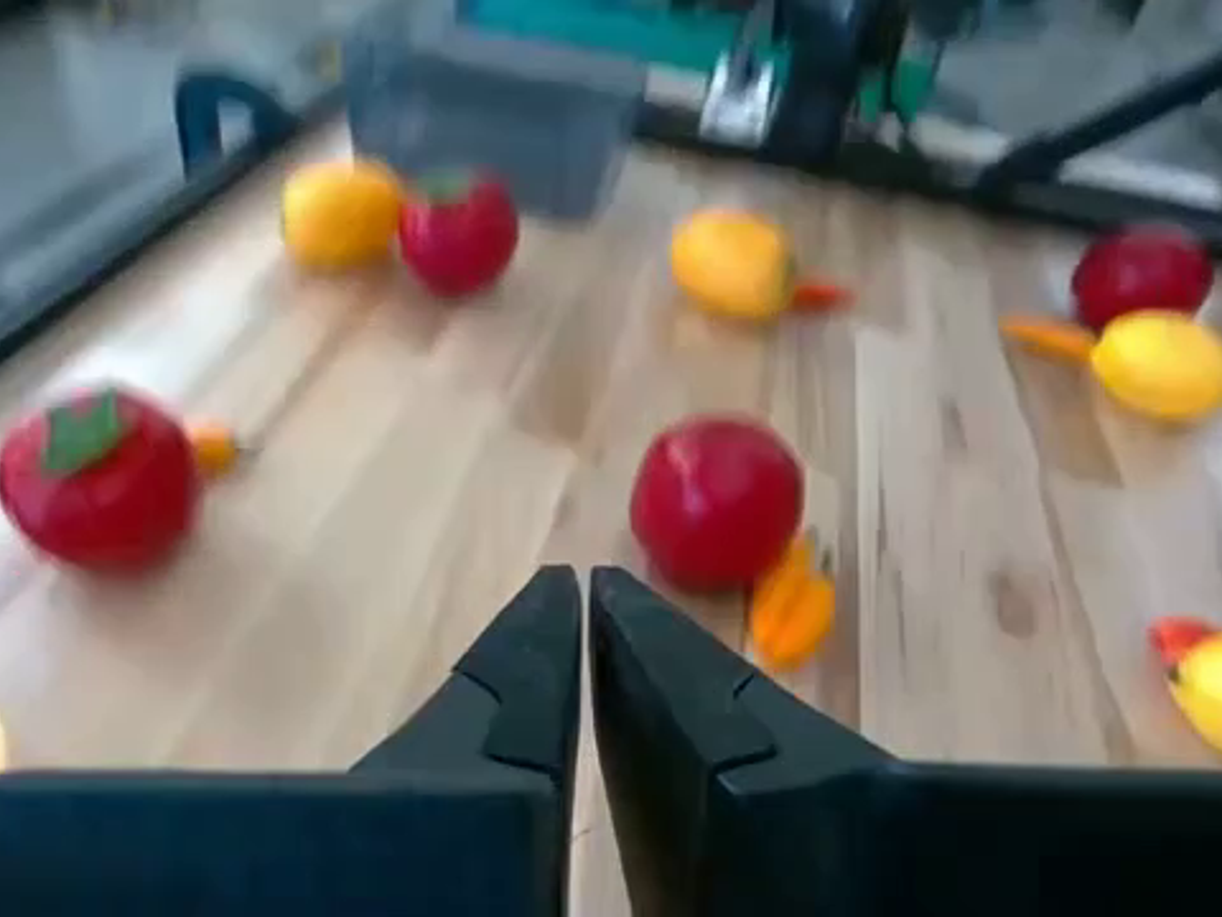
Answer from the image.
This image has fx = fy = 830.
Input: In this image, is the red fruit @ (716, 510) narrower than 3 cm? Return JSON.
Output: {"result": false}
